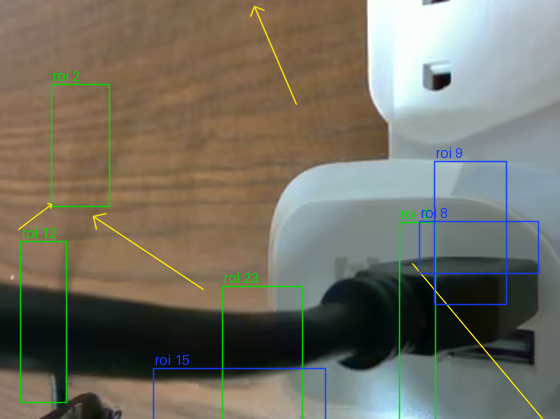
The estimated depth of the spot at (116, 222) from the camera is 22 cm.
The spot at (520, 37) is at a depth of 10 cm.
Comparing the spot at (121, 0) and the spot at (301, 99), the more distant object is the spot at (121, 0).
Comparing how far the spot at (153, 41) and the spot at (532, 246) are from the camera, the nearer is the spot at (532, 246).
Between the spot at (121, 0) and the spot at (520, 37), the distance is 16 cm.
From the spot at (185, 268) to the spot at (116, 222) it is 4 cm.
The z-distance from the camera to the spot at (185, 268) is 20 cm.
